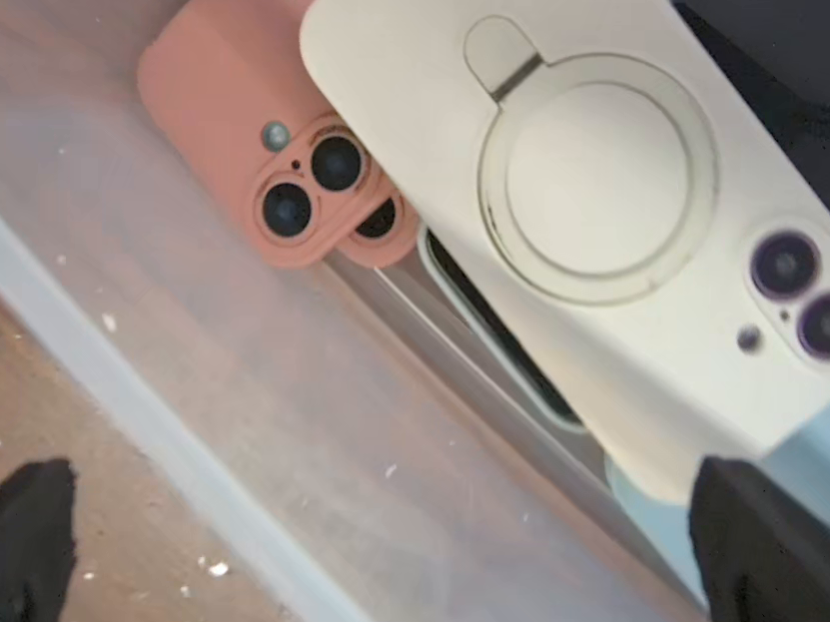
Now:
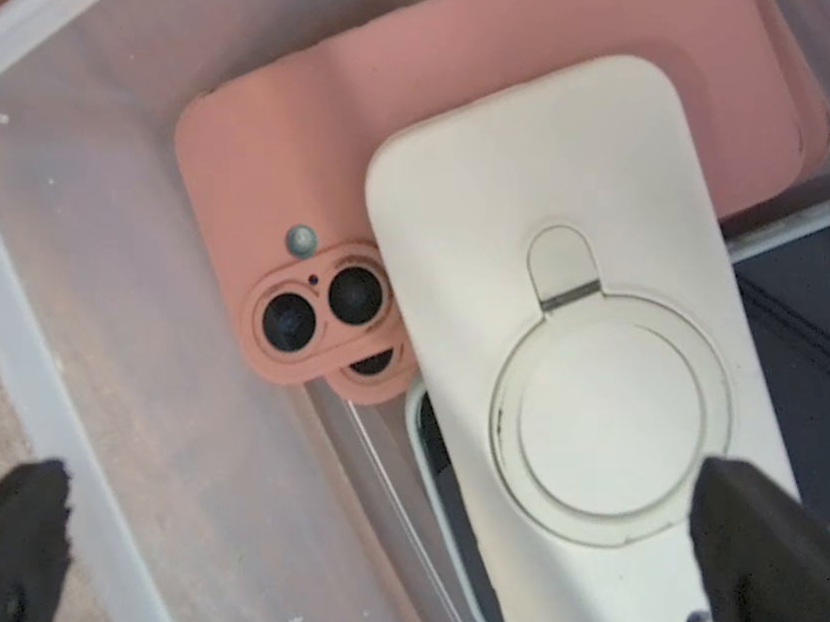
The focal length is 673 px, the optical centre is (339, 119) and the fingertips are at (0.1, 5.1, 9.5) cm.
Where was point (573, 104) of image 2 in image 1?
out of view
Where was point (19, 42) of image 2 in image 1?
out of view
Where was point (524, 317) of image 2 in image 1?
[481, 115]
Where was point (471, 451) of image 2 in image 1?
[478, 256]
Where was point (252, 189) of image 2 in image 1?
[218, 106]
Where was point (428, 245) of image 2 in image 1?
[372, 83]
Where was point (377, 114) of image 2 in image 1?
out of view
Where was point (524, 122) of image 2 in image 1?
out of view
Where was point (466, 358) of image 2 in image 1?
[441, 173]
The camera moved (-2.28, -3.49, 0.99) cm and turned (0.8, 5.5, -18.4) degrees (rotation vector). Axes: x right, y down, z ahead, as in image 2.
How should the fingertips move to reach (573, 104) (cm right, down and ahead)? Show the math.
Match in image 1: out of view, so can't triangulate
Depth ≈ 15.7 cm
Right of the camera = (x - centre x) × depth / focal length = (573 - 339) × 15.7 / 673 = 5.5 cm
Down from the camera = (y - centre y) × depth / focal length = (104 - 119) × 15.7 / 673 = -0.3 cm
From the fingertips = (right, down, depth) - fingertips = (5.5, -0.3, 15.7) - (0.1, 5.1, 9.5) = (5.4, -5.4, 6.2) cm
Would closing now pinch that exact spot? no
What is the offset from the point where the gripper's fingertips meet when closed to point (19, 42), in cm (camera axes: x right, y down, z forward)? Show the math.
Match in image 1: out of view, so can't triangulate
Depth ≈ 11.1 cm
Right of the camera = (x - centre x) × depth / focal length = (19 - 339) × 11.1 / 673 = -5.3 cm
Down from the camera = (y - centre y) × depth / focal length = (42 - 119) × 11.1 / 673 = -1.3 cm
From the fingertips = (right, down, depth) - fingertips = (-5.3, -1.3, 11.1) - (0.1, 5.1, 9.5) = (-5.4, -6.4, 1.6) cm
Would closing now pinch that exact spot? no
